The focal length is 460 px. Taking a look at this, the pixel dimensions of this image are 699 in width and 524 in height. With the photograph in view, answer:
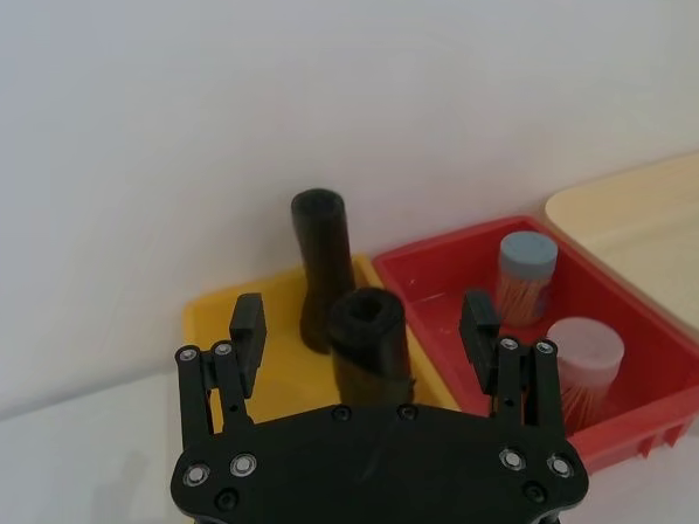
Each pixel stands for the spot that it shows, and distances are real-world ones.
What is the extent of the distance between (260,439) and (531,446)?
2.64 inches

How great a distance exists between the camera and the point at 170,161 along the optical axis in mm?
349

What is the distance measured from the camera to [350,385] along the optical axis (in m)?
0.265

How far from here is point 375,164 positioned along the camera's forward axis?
412mm

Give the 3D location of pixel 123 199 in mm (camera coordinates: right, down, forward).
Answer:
(-176, -49, 355)

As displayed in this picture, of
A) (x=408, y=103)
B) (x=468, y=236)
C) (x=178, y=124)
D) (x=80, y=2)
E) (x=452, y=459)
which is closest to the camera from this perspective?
(x=452, y=459)

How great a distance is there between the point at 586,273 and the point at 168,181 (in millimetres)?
373

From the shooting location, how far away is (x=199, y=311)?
44.8 centimetres

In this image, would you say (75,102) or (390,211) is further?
(390,211)

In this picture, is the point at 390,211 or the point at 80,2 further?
the point at 390,211

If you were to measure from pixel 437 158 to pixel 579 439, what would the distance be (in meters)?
0.262

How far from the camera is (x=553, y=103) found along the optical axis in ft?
1.469

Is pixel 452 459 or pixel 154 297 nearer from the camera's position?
pixel 452 459

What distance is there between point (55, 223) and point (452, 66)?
1.132ft

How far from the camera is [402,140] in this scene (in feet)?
1.345

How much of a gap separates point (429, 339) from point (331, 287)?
96mm

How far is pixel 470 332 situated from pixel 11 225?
1.141ft

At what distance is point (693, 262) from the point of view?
1.702 feet

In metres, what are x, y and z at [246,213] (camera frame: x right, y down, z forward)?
(-0.090, -0.042, 0.399)

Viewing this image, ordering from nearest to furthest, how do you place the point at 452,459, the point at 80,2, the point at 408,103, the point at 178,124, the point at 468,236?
the point at 452,459 → the point at 80,2 → the point at 178,124 → the point at 408,103 → the point at 468,236

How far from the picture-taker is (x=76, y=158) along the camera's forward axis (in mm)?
325

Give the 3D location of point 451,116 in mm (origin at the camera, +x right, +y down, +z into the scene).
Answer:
(92, -132, 416)

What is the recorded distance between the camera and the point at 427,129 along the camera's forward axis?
1.355 ft
